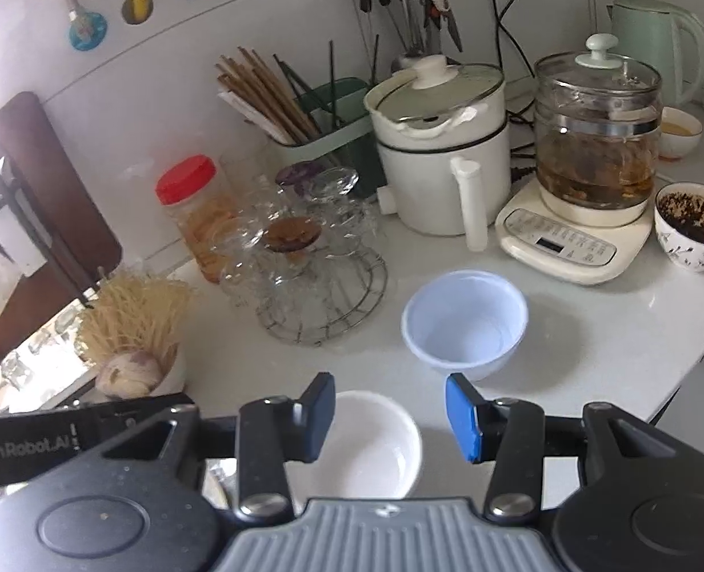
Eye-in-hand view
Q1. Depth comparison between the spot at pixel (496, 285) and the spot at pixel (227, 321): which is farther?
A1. the spot at pixel (227, 321)

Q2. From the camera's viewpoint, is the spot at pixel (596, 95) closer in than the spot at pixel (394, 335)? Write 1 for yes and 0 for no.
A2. 1

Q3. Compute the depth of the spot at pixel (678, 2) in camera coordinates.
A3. about 20.2 inches

